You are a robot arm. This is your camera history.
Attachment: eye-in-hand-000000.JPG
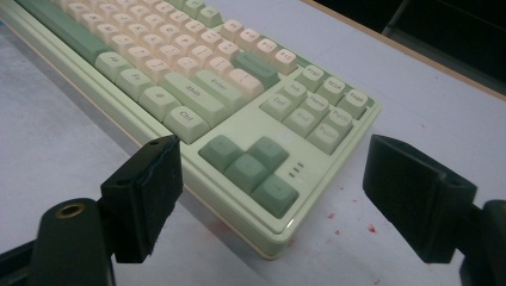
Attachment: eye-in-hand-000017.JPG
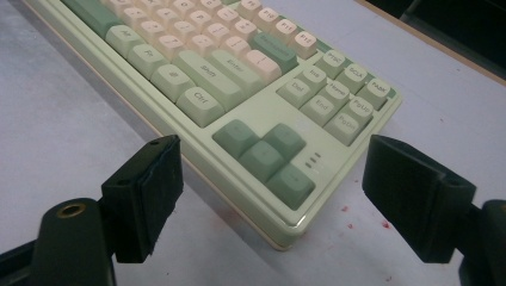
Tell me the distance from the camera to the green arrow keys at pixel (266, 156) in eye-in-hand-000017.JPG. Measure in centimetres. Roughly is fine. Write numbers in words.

Thirteen centimetres.

